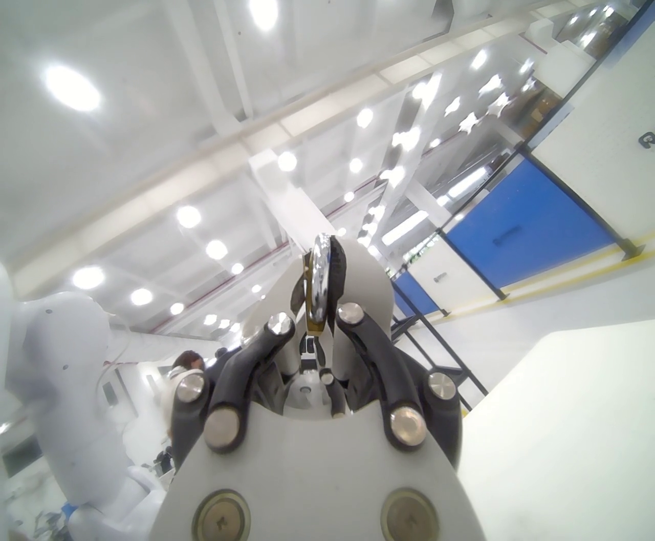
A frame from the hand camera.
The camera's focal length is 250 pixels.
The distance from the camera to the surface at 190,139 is 2.77 metres.
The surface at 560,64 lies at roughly 3.15 metres from the camera.
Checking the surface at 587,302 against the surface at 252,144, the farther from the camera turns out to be the surface at 252,144.
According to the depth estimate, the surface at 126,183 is 2.70 metres from the camera.
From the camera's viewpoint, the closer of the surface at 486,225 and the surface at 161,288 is the surface at 486,225.
